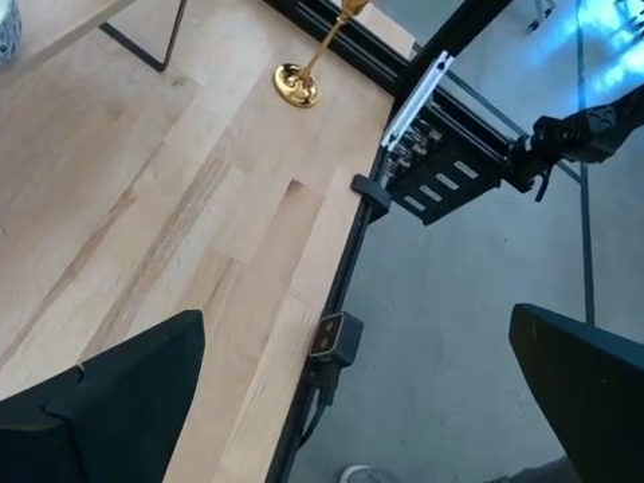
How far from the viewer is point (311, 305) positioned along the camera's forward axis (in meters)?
0.47

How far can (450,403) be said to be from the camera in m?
1.60

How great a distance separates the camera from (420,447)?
57.83 inches

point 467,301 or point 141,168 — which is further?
point 467,301

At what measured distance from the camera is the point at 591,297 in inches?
91.39

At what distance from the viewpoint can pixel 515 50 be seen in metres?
3.18

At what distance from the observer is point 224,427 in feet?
1.23

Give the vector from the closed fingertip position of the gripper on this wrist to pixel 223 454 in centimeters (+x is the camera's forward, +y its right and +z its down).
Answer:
(25.6, -9.3, 16.2)

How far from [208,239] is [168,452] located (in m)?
0.36

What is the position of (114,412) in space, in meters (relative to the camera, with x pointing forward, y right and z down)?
(0.068, -0.033, 0.027)

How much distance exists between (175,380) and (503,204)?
94.10 inches

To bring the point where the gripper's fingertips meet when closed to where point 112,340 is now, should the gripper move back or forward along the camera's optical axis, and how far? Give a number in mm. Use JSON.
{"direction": "forward", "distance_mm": 248}

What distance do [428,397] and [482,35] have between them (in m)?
2.56

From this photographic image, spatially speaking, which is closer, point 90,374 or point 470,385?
point 90,374

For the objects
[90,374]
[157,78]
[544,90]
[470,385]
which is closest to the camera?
[90,374]

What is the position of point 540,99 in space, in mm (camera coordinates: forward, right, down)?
(3038, 1517, -985)

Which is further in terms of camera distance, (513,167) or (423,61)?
(513,167)

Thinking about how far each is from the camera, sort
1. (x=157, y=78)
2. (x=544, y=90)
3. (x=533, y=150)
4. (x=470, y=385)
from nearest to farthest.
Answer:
(x=157, y=78) < (x=533, y=150) < (x=470, y=385) < (x=544, y=90)

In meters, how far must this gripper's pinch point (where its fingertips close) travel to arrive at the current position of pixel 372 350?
1.46

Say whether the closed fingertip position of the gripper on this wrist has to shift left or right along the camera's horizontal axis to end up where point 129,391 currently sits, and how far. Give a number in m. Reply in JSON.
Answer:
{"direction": "left", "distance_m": 0.041}

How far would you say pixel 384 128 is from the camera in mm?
643

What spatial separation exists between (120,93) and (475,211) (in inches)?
75.83

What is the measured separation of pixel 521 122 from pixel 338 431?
2310 mm

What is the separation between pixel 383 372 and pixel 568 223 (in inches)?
65.51

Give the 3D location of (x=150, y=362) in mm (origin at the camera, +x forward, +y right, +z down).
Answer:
(79, -31, 22)

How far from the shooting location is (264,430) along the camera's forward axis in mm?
390

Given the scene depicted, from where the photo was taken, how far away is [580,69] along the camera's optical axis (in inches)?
143.29
